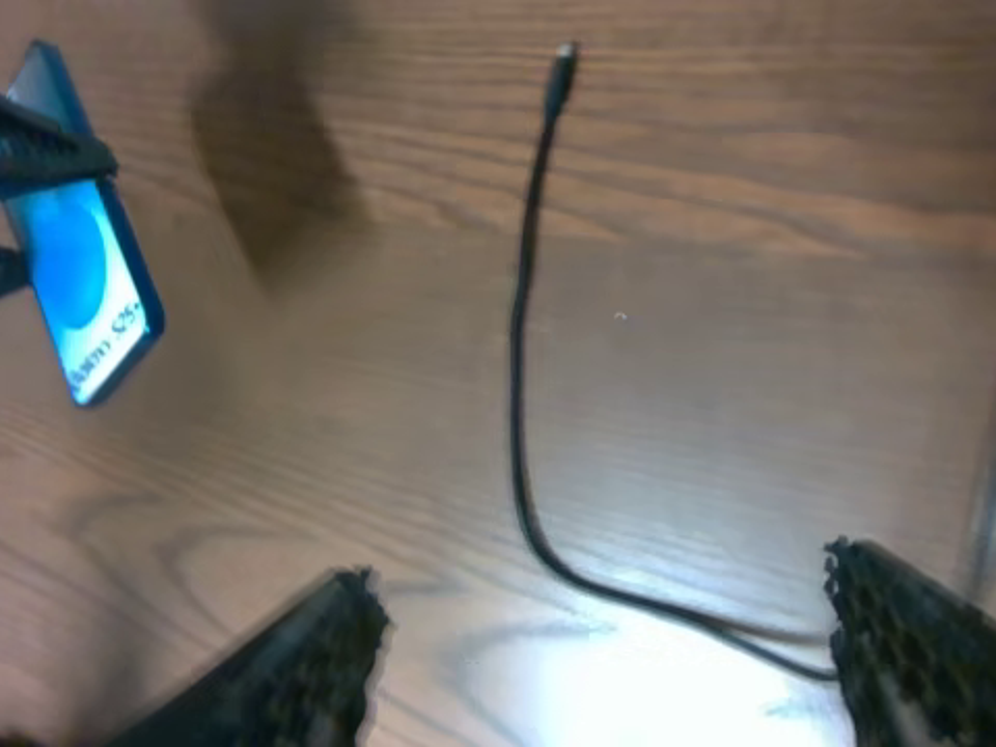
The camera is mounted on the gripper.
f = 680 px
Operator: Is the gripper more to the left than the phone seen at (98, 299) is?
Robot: no
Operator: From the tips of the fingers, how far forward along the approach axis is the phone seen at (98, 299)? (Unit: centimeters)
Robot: 19.2
